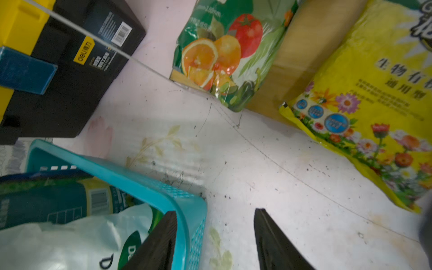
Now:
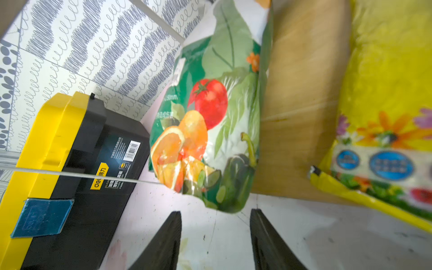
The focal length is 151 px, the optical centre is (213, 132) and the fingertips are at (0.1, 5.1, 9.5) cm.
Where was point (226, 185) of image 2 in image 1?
[237, 96]
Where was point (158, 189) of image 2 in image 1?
[150, 84]
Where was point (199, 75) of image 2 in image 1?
[247, 8]
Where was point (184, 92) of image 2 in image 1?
[229, 15]
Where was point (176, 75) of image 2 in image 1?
out of view
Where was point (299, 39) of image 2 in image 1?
[323, 6]
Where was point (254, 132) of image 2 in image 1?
[264, 70]
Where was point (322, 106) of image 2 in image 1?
[305, 70]
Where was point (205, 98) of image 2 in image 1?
[246, 33]
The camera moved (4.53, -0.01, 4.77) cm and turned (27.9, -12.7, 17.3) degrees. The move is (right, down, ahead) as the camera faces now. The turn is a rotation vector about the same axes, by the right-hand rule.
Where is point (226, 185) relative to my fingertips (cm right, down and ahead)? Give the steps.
Match in image 1: (237, 96)
Lens distortion: small
With the camera's turn undone = (237, 96) rotated by (-27.9, 12.7, -17.3) degrees = (272, 159)
Parallax in x = 272 - 226 = 46 px
Pixels from centre = 272 - 213 = 59 px
Depth = (focal length * move right - pixels from centre * move ahead) / parallax = (151 * 4.53 - 59 * 4.77) / 46 = (684.03 - 281.43) / 46 = 402.6 / 46 = 8.8 cm
Right of the camera ≈ 0.7 cm
Down from the camera ≈ 2.9 cm
From the fingertips = (right, down, depth) - fingertips = (0.7, 2.9, 8.8) - (0.1, 5.1, 9.5) = (0.6, -2.2, -0.7) cm
If I closed now, would that point be between the fingertips? no
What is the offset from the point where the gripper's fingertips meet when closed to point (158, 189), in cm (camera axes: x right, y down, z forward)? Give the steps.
Match in image 1: (150, 84)
Lens distortion: small
With the camera's turn undone = (150, 84) rotated by (-27.9, 12.7, -17.3) degrees = (187, 174)
Parallax in x = 187 - 158 = 29 px
Pixels from centre = 187 - 213 = -26 px
Depth = (focal length * move right - pixels from centre * move ahead) / parallax = (151 * 4.53 - (-26) * 4.77) / 29 = (684.03 - (-124.02)) / 29 = 808.05 / 29 = 27.9 cm
Right of the camera ≈ -10.2 cm
Down from the camera ≈ 9.9 cm
From the fingertips = (right, down, depth) - fingertips = (-10.2, 9.9, 27.9) - (0.1, 5.1, 9.5) = (-10.3, 4.8, 18.4) cm
If I closed now, would that point be between the fingertips? no
